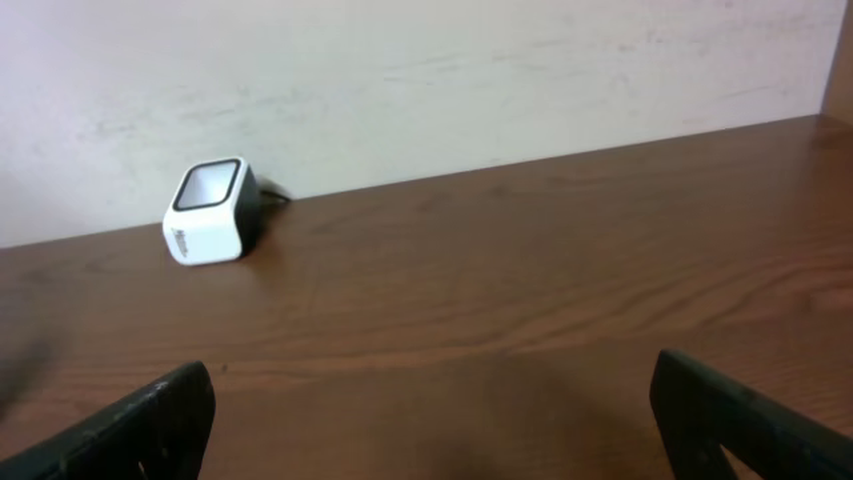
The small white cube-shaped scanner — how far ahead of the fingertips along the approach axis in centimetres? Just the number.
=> 36.5
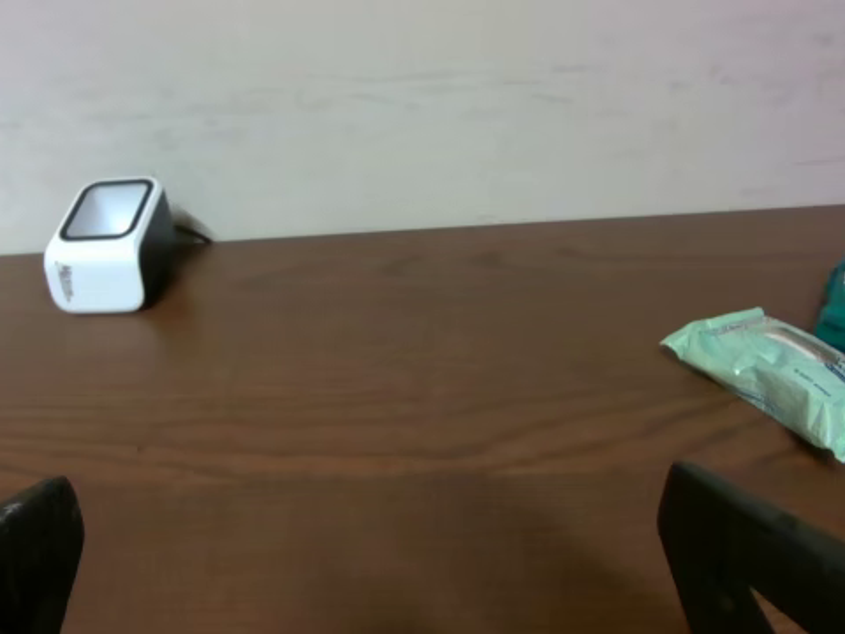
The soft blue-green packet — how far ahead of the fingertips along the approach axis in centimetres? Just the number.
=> 19.3
